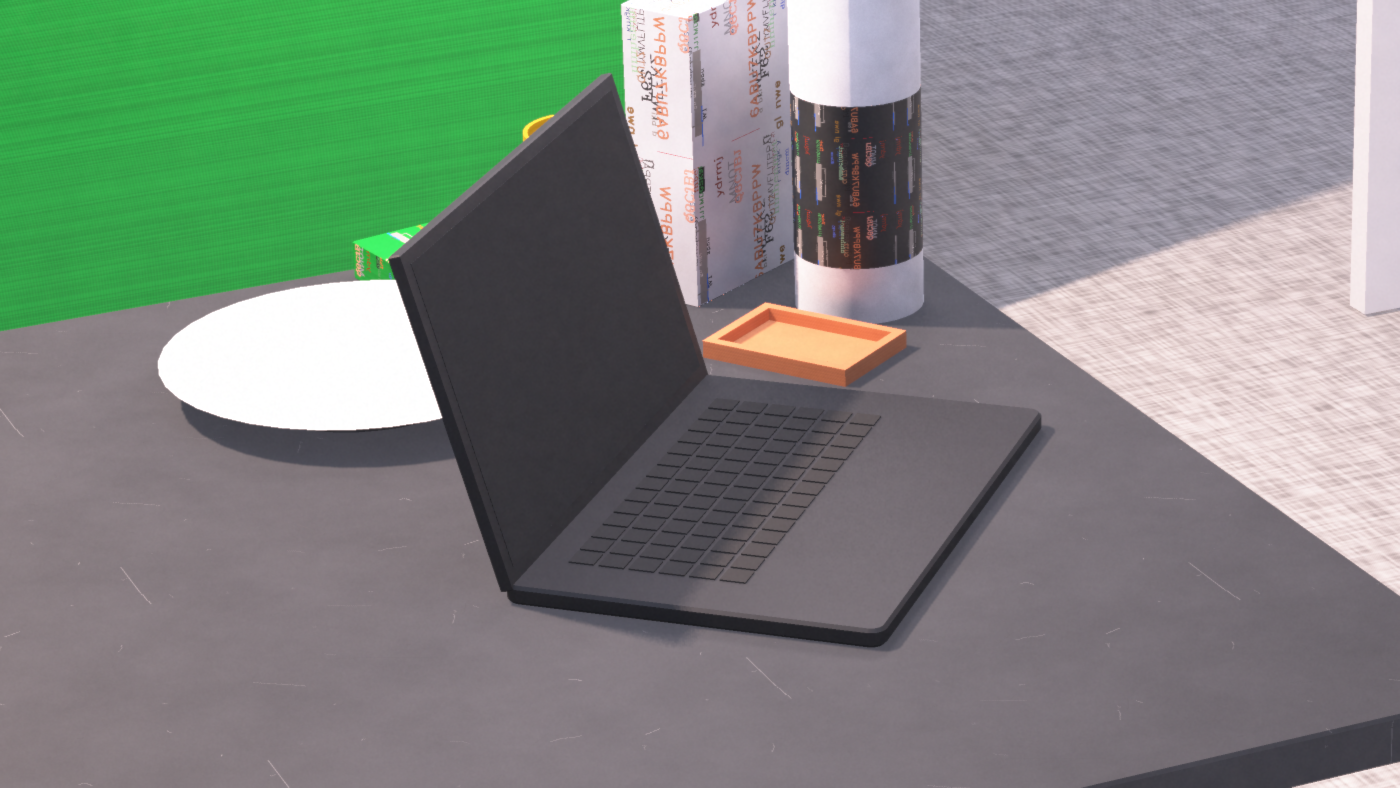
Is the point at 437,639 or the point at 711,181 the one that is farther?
the point at 711,181

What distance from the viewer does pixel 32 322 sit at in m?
3.465

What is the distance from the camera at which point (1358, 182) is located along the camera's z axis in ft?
15.574

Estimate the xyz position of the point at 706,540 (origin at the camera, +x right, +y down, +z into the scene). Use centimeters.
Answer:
(0.4, 8.7, 268.5)

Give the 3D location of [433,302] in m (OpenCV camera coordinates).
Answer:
(-0.154, -0.053, 2.605)

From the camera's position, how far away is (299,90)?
137.30 inches

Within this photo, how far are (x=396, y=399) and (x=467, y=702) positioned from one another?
1.469ft

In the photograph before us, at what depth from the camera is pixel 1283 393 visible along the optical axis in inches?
181.07

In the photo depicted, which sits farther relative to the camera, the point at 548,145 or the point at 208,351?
the point at 208,351

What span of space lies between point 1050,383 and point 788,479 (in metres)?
0.245

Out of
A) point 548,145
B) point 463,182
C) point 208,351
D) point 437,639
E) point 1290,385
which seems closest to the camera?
point 437,639

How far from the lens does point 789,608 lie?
8.513ft

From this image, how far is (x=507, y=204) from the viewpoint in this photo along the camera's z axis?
2711mm

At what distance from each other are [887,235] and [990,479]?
30.9cm

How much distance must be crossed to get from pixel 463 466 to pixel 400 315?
0.450m

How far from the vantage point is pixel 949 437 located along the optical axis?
9.257ft

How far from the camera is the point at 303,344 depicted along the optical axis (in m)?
3.024
